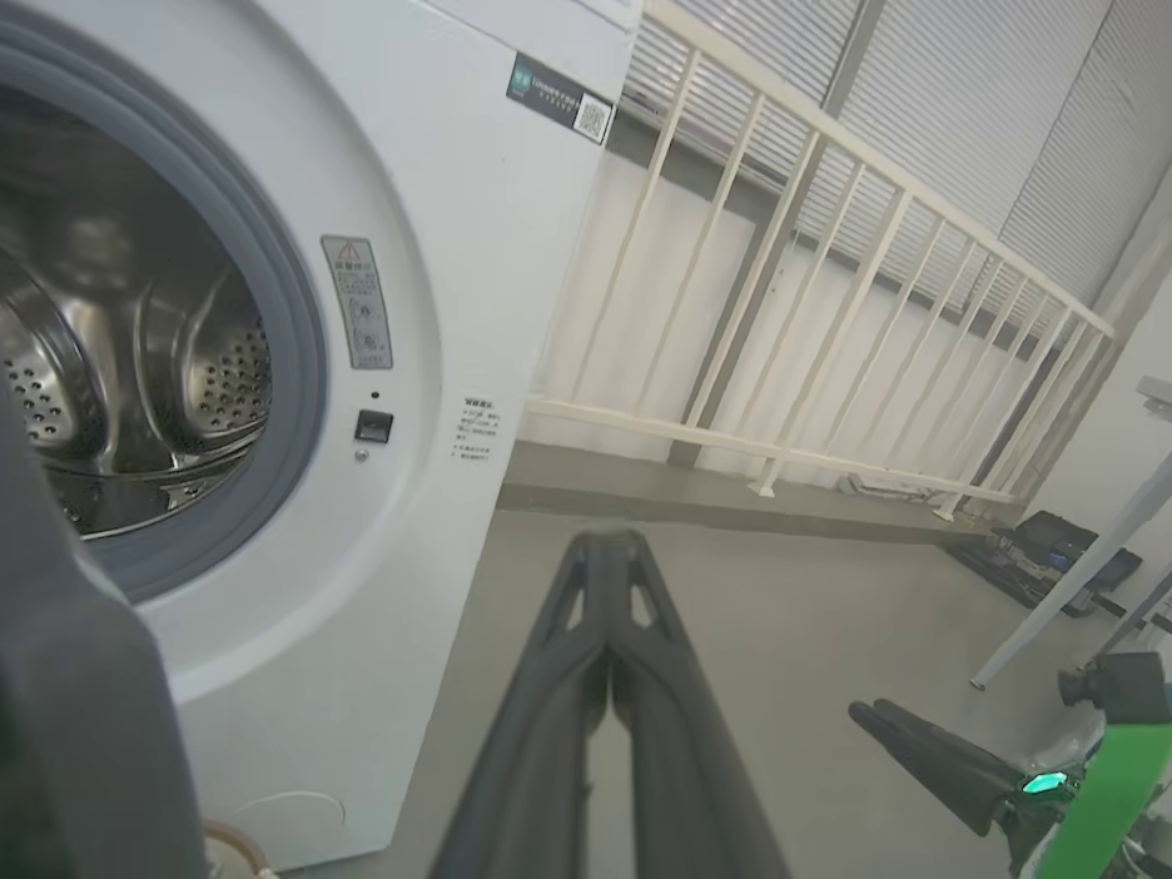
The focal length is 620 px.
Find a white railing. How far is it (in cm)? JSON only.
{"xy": [978, 398], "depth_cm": 209.1}
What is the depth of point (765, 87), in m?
1.203
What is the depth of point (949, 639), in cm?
136.1
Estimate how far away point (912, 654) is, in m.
1.244
